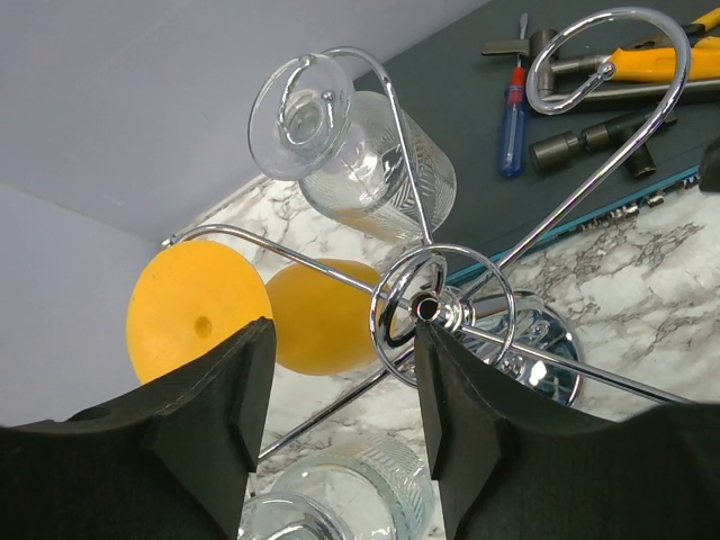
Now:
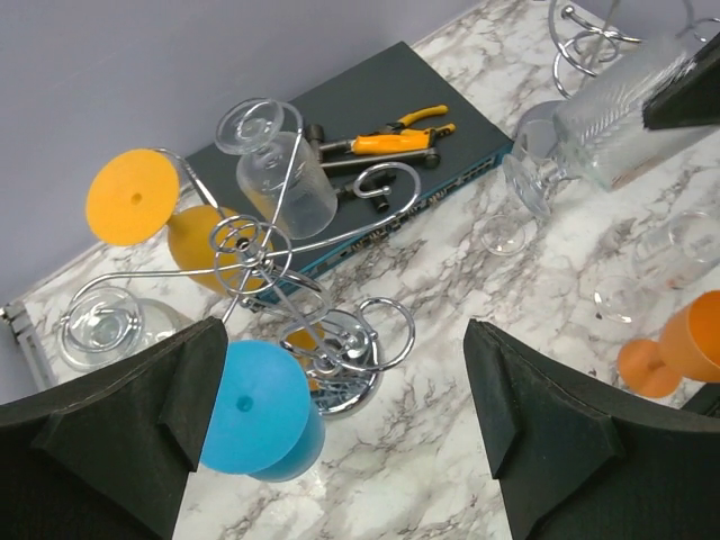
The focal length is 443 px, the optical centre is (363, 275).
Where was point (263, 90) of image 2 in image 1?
out of view
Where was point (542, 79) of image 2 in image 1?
out of view
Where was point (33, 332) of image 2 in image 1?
hidden
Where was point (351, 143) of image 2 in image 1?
[604, 61]
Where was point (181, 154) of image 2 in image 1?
[355, 71]
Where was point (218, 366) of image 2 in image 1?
on the gripper
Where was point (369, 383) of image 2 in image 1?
hidden
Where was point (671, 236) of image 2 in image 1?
out of view
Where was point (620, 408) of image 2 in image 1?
on the gripper
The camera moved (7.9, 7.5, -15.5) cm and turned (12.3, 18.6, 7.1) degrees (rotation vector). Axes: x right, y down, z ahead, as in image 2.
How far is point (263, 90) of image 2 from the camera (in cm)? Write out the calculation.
Match in image 1: out of view, so can't triangulate
Depth ≈ 71.8 cm
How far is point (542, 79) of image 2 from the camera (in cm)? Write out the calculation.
Match in image 1: out of view, so can't triangulate
Depth ≈ 76.8 cm
